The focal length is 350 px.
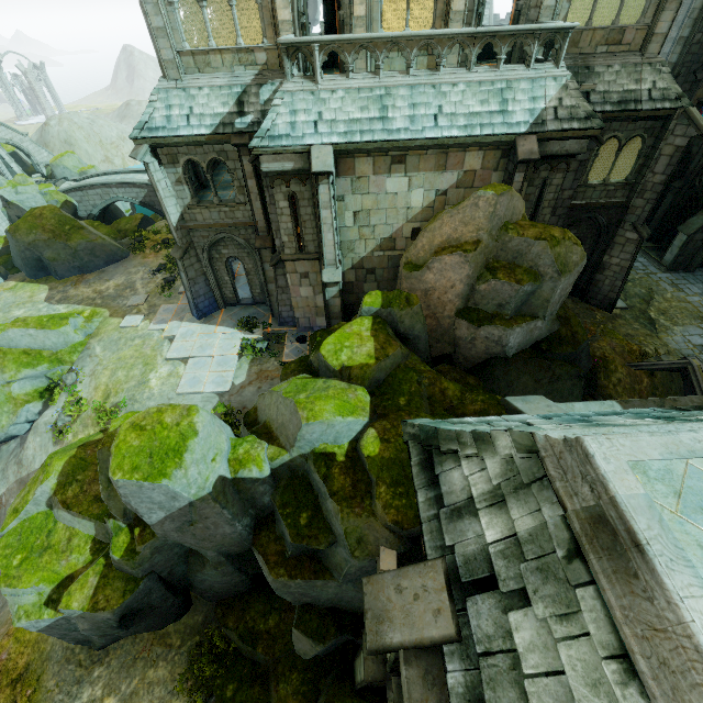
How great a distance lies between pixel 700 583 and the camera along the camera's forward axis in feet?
7.94

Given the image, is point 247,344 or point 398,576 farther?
point 247,344

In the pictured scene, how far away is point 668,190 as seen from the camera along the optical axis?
2291 centimetres

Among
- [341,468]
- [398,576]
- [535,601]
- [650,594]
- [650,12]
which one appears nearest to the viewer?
[650,594]

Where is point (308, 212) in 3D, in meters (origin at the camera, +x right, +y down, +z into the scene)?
(-1.69, -5.43, 13.73)

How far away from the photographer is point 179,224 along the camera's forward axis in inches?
623

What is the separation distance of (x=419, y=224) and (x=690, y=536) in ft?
43.5

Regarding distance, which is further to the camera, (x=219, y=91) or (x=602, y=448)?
(x=219, y=91)

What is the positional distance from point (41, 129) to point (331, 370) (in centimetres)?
8209

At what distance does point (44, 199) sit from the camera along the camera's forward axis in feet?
112

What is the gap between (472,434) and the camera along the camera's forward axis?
429 cm

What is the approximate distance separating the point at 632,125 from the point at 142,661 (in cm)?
2660

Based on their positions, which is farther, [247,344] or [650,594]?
[247,344]

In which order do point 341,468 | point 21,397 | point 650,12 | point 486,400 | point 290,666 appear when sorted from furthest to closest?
point 21,397 > point 650,12 > point 290,666 > point 486,400 > point 341,468

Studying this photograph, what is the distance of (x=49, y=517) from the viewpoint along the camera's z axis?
10.8 m

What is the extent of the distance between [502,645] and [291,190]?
13.7 m

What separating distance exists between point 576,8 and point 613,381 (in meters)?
18.2

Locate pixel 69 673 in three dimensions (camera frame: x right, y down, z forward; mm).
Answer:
(-9124, 10440, 11383)

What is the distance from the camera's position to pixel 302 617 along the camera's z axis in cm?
920

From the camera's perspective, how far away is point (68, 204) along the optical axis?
34625 millimetres

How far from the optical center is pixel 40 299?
21.7 metres

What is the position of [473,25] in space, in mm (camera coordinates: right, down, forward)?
(4342, -11546, 12461)

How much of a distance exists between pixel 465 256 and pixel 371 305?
3.49 m
